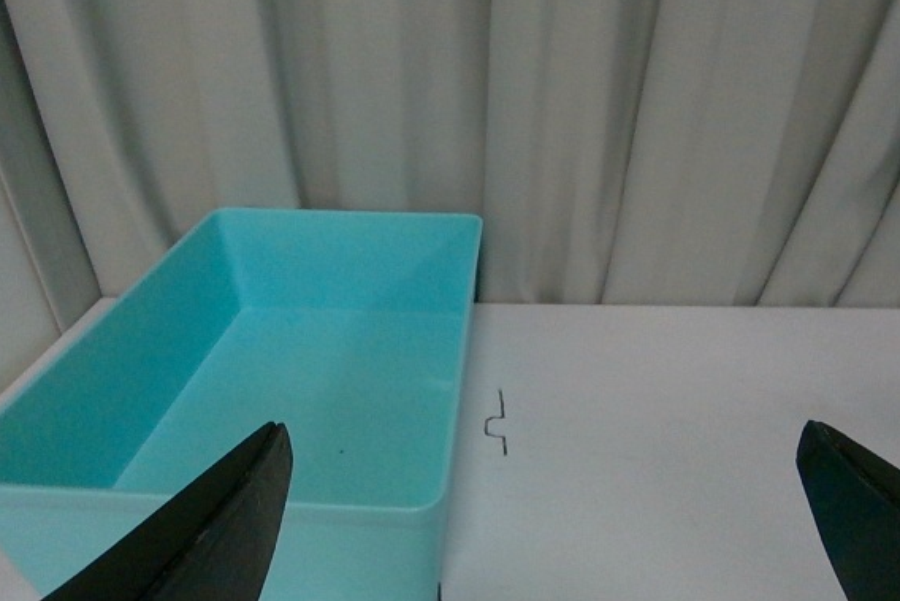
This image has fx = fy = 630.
Is the turquoise bin at pixel (287,382) leftwards compared to the claw?
yes

